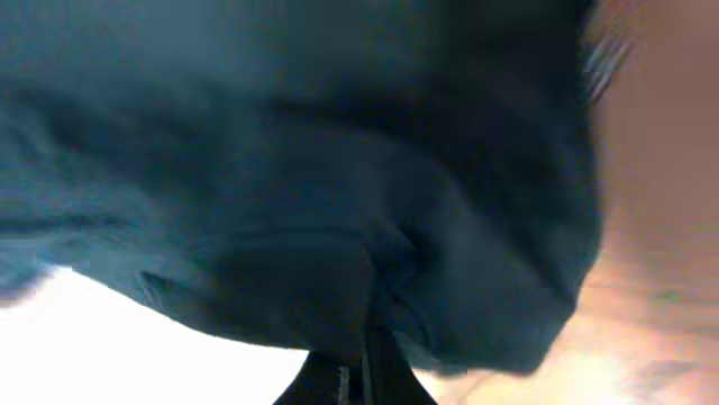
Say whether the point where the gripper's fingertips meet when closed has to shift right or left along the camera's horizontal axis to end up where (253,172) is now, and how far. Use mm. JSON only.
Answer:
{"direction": "left", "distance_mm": 40}

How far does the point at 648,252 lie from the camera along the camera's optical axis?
0.540 feet

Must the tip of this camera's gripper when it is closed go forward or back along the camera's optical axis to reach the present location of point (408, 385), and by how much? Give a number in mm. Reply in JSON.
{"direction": "back", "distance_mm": 33}

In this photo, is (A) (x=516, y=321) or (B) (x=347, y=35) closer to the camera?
(B) (x=347, y=35)

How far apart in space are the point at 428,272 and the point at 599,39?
0.116 metres

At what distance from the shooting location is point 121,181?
0.140m

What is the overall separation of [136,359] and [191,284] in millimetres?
39

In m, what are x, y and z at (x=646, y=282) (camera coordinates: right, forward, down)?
(0.135, 0.167, 0.038)

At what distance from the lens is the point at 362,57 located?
13.3 cm

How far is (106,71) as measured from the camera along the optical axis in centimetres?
12.9

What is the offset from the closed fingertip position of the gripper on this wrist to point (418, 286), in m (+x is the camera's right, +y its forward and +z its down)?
(0.027, 0.063, 0.002)

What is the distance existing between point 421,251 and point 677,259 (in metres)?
0.121

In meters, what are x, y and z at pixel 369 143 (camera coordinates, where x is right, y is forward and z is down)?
(0.005, 0.144, -0.023)

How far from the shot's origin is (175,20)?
0.125 meters

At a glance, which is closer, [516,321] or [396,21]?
[396,21]

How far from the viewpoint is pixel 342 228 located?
15.0cm

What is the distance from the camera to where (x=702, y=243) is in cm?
16.7

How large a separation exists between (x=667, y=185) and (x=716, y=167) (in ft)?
0.076

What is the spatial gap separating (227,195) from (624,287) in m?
0.181

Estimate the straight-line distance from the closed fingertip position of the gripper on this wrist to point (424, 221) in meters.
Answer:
0.070

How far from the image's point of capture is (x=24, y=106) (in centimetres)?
13.0

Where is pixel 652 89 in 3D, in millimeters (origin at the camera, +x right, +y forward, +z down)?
(124, 151, -47)

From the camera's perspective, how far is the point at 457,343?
0.536ft

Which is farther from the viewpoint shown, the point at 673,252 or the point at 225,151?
the point at 673,252

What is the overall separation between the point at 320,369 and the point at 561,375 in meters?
0.157
